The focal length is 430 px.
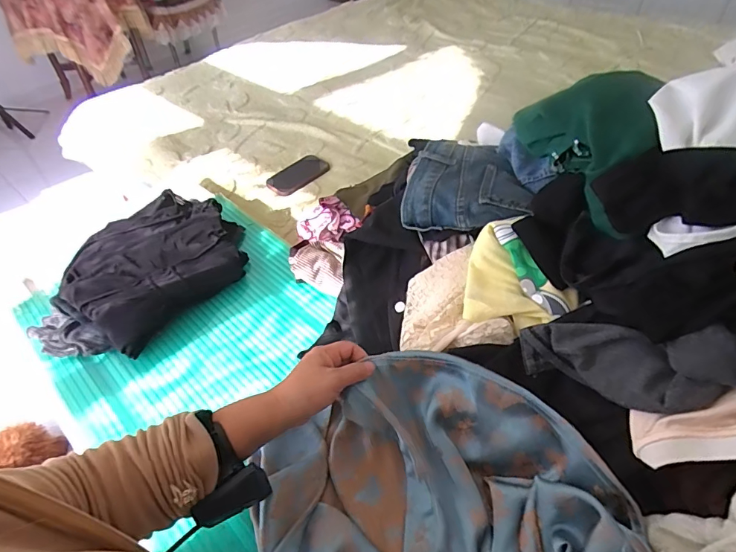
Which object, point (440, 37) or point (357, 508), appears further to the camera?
point (440, 37)

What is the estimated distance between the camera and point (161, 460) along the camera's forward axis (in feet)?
1.258

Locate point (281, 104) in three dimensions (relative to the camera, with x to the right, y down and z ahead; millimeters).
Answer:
(-242, -477, 1181)

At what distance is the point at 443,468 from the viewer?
1.591 ft

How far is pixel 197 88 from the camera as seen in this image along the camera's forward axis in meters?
1.175

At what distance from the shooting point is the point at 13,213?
4.899 ft

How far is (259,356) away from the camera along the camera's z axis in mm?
623

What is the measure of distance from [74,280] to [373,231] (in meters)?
0.448

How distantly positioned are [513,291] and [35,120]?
1965 mm

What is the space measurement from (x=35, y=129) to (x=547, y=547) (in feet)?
6.948

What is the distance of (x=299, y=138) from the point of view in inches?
43.11

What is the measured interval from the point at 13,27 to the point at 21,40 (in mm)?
40

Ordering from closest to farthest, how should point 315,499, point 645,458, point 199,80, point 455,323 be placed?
point 645,458 < point 315,499 < point 455,323 < point 199,80

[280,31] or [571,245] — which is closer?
[571,245]

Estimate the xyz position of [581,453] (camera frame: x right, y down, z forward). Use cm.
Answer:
(21.9, 18.3, 45.4)

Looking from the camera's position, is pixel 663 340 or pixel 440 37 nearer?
pixel 663 340

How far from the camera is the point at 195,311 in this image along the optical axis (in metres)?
0.674

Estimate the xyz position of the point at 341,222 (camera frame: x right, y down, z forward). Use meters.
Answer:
(-0.054, -0.104, 0.840)

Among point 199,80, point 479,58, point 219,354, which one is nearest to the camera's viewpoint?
point 219,354

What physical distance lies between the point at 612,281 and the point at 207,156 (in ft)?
2.889

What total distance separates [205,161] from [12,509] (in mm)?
869

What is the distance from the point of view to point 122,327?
0.579 metres

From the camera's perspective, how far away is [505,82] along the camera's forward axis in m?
1.313
